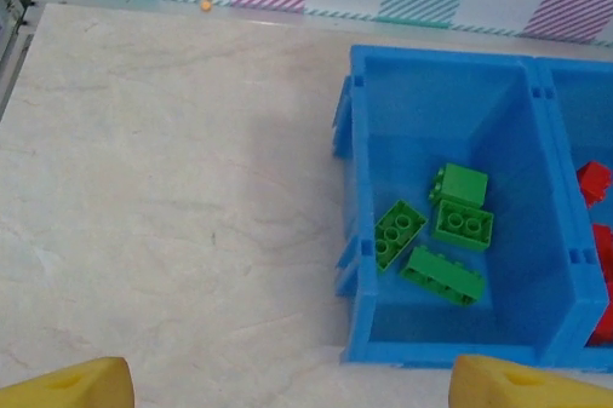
**the depth at the red lego at pixel [596, 179]? No need to be exact.**
396 mm

**the depth at the green lego at pixel [436, 274]? No need to be exact.**
387 mm

**the depth at the blue bin at pixel [418, 110]? No need to be exact.**
437 mm

**Which way should the end effector shift to line up with the red lego at pixel [596, 179], left or right?**
right

**L/R offset to the blue bin at pixel [418, 110] from the tips? No need to be exact.**
right: 122 mm

